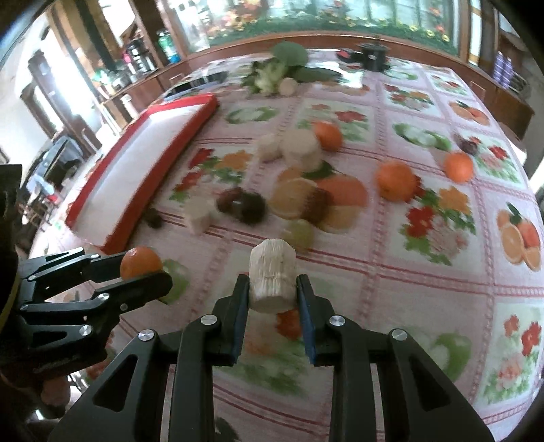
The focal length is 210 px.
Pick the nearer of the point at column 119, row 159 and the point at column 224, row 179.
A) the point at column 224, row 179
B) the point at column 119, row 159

A

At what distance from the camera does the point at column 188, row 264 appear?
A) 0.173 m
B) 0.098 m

A

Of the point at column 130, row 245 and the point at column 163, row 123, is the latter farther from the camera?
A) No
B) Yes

B

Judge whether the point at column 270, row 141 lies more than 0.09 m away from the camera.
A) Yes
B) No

A

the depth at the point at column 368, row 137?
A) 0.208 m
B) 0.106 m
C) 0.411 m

A

